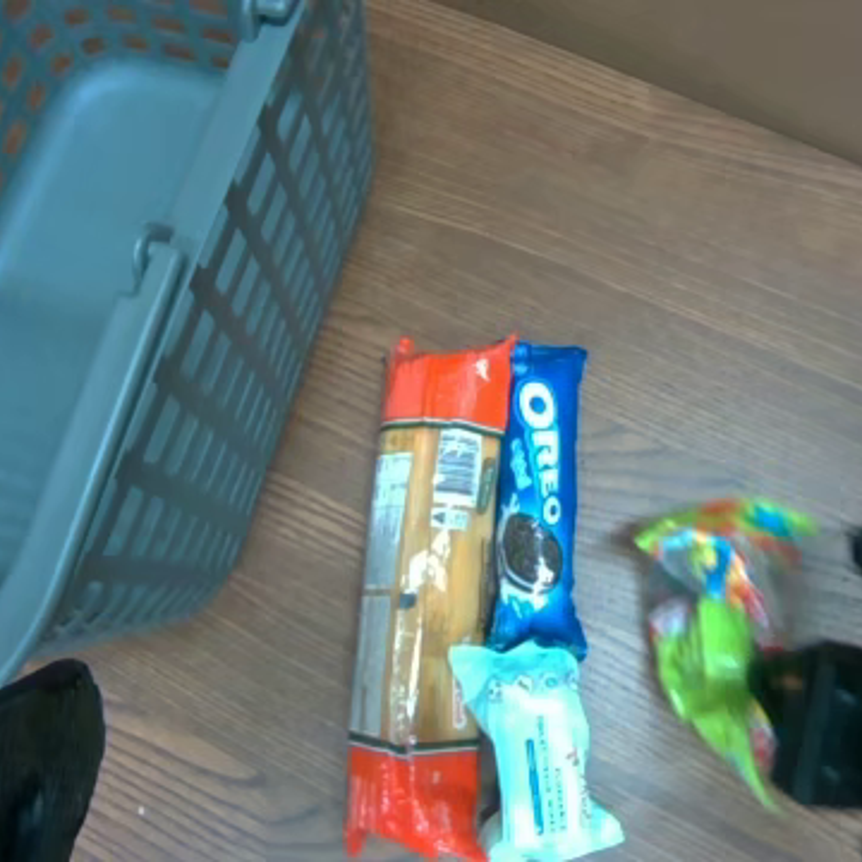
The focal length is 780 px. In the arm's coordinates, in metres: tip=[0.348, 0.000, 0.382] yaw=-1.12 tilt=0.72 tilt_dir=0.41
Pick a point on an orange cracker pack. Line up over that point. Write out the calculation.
Orange cracker pack: at (413, 793)
Where the gripper would land: (473, 660)
Gap right in the image ~ -0.030 m
Gap up in the image ~ -0.067 m
Image right, in the arm's axes = (cos(yaw), sin(yaw)) = (cos(-1.12), sin(-1.12)) = (0.436, -0.900)
Image up, in the arm's axes = (-sin(yaw), cos(yaw)) = (0.900, 0.436)
Move = gap right * image right + gap up * image up = -0.030 * (0.436, -0.900) + (-0.067) * (0.900, 0.436) = (-0.073, -0.002) m
Target = tip + move = (0.348, 0.000) + (-0.073, -0.002) = (0.275, -0.002) m
Distance to move = sqrt((-0.073)**2 + (-0.002)**2) = 0.073 m
Lined up to begin with (within 0.02 m)? 0.073 >= 0.02, so no
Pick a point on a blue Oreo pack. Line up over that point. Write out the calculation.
Blue Oreo pack: at (535, 492)
Where the gripper would land: (473, 660)
Gap right in the image ~ 0.035 m
Gap up in the image ~ 0.096 m
Image right, in the arm's axes = (cos(yaw), sin(yaw)) = (cos(-1.12), sin(-1.12)) = (0.436, -0.900)
Image up, in the arm's axes = (-sin(yaw), cos(yaw)) = (0.900, 0.436)
Move = gap right * image right + gap up * image up = 0.035 * (0.436, -0.900) + 0.096 * (0.900, 0.436) = (0.102, 0.010) m
Target = tip + move = (0.348, 0.000) + (0.102, 0.010) = (0.450, 0.010) m
Distance to move = sqrt(0.102**2 + 0.010**2) = 0.102 m
Lined up to begin with (within 0.02 m)? 0.102 >= 0.02, so no
